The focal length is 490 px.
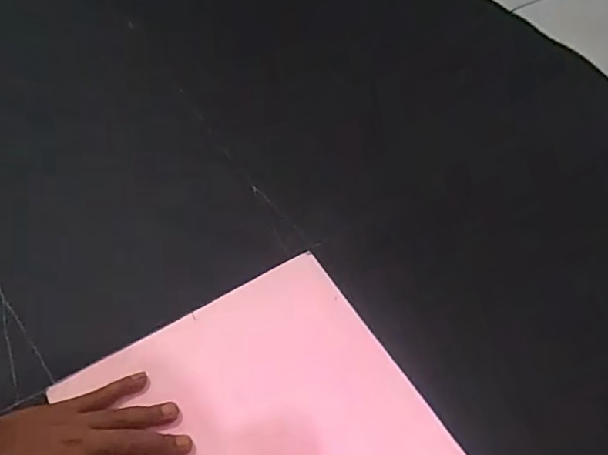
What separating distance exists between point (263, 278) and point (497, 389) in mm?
394

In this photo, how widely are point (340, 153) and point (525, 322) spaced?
388mm

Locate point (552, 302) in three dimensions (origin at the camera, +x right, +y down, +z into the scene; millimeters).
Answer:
(327, 97, 680)

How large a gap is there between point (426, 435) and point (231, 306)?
0.707ft

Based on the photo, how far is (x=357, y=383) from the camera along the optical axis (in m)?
0.482

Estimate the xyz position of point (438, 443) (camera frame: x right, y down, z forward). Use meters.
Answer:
(0.117, 0.188, 0.451)

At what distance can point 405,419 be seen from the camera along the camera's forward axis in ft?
1.525

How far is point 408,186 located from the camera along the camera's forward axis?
543 mm

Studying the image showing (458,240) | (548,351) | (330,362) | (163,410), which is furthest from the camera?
(548,351)

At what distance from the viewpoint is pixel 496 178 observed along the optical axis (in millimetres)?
585

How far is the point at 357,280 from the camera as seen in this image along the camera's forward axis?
63.0 centimetres

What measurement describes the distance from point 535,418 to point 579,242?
0.248m

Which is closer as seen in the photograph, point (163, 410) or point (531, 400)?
point (163, 410)

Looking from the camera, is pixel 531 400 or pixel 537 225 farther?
pixel 531 400

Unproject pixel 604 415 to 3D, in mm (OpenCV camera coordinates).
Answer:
(398, 248, 697)

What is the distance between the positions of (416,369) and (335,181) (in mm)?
333

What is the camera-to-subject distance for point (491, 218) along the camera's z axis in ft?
2.022

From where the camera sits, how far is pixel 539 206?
62.5 cm

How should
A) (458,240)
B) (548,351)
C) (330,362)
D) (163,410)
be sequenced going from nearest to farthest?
1. (163,410)
2. (330,362)
3. (458,240)
4. (548,351)

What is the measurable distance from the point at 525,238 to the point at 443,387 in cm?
23.4

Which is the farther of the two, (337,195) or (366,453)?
(337,195)

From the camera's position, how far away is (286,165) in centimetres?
46.8

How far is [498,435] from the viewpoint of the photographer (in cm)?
70.9
